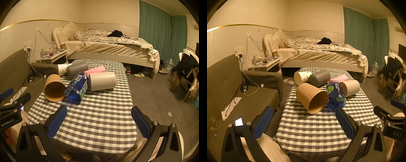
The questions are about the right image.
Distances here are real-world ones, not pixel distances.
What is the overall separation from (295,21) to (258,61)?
2.29m

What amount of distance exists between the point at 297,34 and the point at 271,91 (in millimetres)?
2511

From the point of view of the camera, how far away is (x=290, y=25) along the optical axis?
2.16 m

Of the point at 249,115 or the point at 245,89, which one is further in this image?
the point at 245,89

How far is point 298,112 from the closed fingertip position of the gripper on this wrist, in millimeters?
138

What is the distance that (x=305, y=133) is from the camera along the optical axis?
7.34 inches

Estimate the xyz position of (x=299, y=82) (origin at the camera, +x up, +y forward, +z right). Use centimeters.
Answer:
(1.5, 38.0, -2.2)

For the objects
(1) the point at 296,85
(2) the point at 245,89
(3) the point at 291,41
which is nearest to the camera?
(1) the point at 296,85

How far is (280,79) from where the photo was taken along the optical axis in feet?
2.40

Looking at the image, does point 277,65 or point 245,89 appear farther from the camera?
point 277,65

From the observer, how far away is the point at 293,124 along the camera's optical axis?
21.1 centimetres

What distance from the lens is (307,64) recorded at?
134.1 cm

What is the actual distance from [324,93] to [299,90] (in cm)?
8.5

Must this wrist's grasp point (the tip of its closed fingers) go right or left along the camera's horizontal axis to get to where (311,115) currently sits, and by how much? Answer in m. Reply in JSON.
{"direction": "right", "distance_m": 0.024}

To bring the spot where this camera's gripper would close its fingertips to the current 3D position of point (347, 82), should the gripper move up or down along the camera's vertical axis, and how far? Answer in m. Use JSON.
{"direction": "up", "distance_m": 0.047}

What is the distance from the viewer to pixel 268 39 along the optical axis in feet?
3.87

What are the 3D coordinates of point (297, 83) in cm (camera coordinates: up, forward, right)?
(1.0, 39.6, -3.1)

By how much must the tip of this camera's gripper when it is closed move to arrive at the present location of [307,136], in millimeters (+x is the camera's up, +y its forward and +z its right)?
(-108, 47, 9)

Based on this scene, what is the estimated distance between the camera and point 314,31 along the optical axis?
2213mm

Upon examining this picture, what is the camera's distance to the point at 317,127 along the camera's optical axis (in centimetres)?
20.3

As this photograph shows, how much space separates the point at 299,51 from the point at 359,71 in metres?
1.24

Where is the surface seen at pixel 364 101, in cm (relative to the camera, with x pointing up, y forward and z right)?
(-7.7, 27.2, 29.1)

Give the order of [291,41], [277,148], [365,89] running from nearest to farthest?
1. [277,148]
2. [365,89]
3. [291,41]

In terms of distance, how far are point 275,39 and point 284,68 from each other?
0.72 m

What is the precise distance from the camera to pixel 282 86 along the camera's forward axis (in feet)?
2.62

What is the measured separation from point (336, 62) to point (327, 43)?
753 millimetres

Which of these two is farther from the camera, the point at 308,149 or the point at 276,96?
the point at 276,96
